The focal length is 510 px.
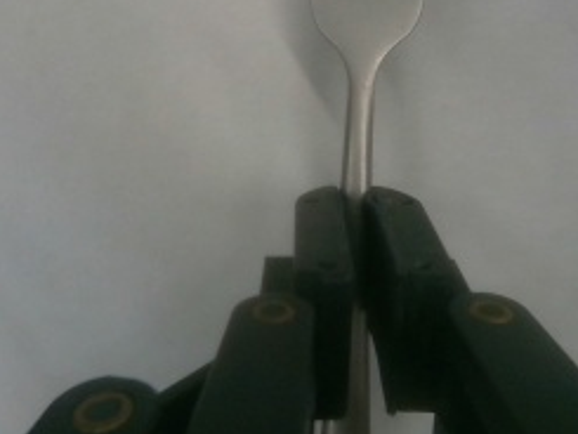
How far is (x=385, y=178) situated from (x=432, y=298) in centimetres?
5.3

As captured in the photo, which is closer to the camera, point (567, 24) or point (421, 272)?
point (421, 272)

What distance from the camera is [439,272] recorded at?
0.242 ft

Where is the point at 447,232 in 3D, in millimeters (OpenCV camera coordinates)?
(38, 4, 122)

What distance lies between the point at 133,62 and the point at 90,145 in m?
0.022

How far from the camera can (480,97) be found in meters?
0.120

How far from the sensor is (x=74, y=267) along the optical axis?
126 mm

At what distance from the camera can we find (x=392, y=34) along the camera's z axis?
0.095 meters

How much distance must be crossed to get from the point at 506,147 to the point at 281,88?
0.056 metres

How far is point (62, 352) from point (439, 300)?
0.096 meters

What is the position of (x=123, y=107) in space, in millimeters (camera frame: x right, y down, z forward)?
(-39, -26, 123)

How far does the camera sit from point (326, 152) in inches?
4.80

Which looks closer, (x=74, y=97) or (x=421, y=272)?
(x=421, y=272)

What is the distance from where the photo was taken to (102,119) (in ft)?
0.404

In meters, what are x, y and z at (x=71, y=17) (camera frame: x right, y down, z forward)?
(-0.052, -0.048, 0.122)

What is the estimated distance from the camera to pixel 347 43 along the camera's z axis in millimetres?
96

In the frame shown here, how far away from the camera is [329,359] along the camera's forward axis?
76 millimetres

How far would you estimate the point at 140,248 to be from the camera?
12.5cm

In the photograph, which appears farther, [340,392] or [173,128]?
[173,128]

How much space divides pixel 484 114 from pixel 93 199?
9.6 centimetres

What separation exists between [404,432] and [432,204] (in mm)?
52
